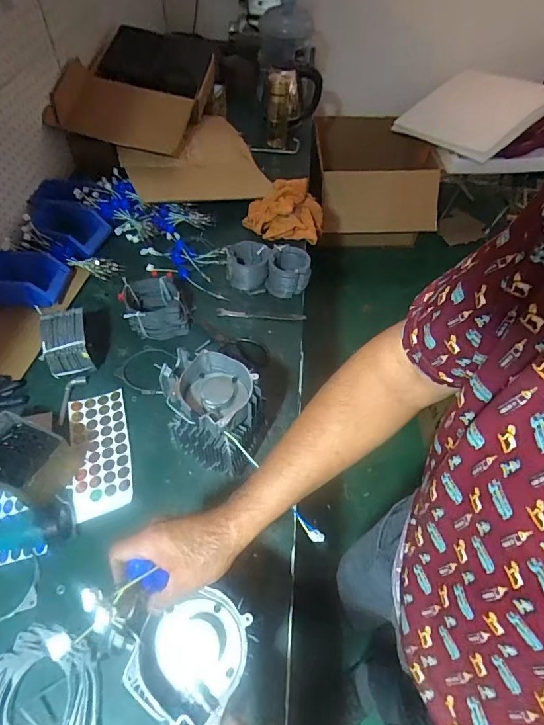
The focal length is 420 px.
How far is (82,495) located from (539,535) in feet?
2.26

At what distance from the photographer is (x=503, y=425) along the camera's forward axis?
0.786 ft

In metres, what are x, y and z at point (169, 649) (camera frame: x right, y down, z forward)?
(-0.110, 0.306, 0.446)

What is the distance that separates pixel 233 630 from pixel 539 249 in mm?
468

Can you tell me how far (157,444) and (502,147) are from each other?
2224mm

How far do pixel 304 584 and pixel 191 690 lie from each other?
3.300 feet

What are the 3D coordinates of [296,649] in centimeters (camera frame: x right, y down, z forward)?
(6.8, 82.7, 121.6)

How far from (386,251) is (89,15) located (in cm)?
169.4

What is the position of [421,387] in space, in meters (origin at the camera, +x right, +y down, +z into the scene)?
(0.135, 0.022, 0.381)

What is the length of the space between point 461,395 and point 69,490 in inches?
26.28

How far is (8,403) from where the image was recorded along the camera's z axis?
2.623 feet

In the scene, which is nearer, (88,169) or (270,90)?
(88,169)

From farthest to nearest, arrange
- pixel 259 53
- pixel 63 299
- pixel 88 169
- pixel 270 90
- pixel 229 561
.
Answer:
pixel 259 53 > pixel 270 90 > pixel 88 169 > pixel 63 299 > pixel 229 561

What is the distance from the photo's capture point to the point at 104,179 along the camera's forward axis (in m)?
1.17

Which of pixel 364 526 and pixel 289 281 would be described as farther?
pixel 364 526

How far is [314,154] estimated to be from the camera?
1.90m

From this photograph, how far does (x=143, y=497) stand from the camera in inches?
27.64

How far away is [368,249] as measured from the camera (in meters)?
2.29

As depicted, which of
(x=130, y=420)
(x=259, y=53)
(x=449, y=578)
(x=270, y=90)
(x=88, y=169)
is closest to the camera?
(x=449, y=578)

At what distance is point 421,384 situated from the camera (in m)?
0.38

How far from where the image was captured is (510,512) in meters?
0.23

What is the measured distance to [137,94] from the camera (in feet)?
4.06

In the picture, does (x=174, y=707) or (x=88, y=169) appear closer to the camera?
(x=174, y=707)
